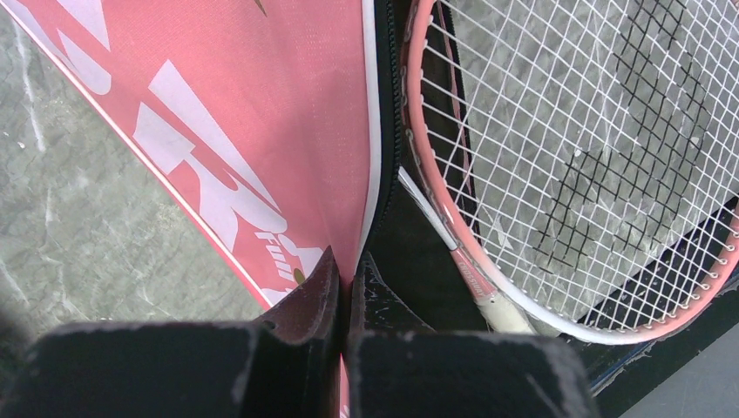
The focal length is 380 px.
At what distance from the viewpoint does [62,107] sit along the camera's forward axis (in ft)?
0.713

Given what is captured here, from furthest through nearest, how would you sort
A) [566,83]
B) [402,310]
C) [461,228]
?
[566,83]
[461,228]
[402,310]

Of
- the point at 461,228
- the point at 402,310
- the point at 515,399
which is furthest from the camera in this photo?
the point at 461,228

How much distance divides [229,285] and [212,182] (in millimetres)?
91

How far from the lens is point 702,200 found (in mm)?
322

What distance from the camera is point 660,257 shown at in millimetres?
330

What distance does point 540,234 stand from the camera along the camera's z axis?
301 millimetres

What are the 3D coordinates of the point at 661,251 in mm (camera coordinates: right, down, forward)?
(259, 35, 329)

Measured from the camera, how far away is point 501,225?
0.959ft

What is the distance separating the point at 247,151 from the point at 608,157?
0.899ft

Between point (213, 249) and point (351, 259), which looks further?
point (213, 249)

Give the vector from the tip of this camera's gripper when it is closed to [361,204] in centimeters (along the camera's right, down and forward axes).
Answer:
(0.4, -1.9, -4.3)

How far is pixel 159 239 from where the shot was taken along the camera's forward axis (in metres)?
0.248

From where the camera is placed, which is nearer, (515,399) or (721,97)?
(515,399)

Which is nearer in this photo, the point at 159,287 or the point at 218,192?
the point at 218,192

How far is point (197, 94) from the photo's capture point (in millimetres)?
169

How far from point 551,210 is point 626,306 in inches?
5.10

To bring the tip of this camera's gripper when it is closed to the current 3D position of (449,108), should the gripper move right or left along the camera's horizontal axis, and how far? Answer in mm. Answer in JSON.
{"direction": "right", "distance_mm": 61}

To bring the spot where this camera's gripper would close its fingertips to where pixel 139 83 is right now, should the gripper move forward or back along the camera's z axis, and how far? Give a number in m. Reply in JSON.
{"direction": "forward", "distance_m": 0.036}

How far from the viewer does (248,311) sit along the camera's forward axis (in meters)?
0.273

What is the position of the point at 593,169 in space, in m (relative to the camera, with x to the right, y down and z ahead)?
(0.177, -0.033, 0.294)

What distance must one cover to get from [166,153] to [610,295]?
36.8 centimetres

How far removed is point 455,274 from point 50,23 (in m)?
0.294

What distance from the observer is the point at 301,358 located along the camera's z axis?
46mm

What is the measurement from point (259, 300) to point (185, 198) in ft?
0.284

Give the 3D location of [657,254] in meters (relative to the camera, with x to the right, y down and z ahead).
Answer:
(0.256, 0.038, 0.329)

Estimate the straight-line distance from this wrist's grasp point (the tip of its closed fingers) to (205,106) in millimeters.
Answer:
97
